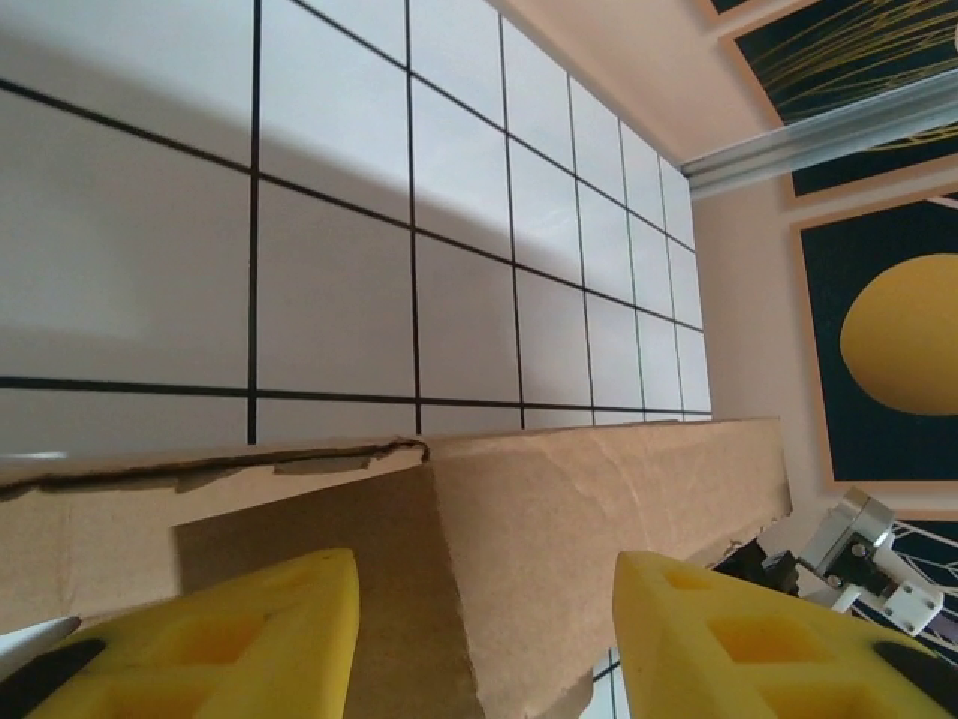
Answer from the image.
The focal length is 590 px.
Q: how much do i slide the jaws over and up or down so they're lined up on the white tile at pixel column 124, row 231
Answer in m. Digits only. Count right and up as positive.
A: (-0.134, 0.018)
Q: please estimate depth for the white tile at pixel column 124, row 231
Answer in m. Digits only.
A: 0.221
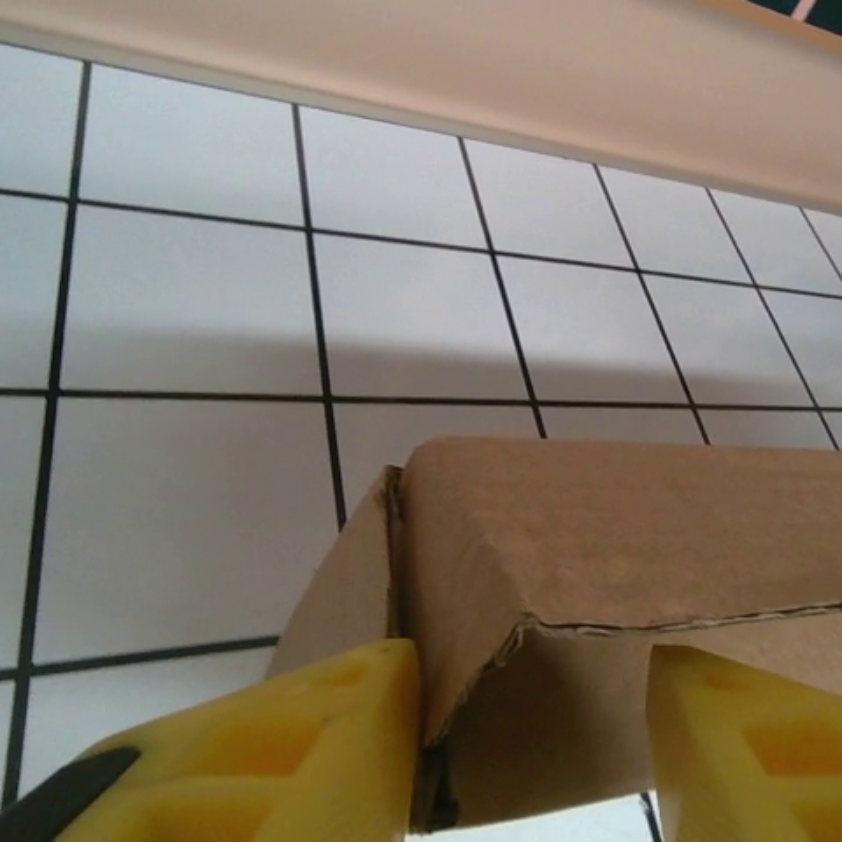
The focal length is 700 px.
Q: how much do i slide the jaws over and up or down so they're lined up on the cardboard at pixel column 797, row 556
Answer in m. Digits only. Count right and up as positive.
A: (0.043, 0.003)
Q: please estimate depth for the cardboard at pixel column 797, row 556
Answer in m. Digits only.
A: 0.113
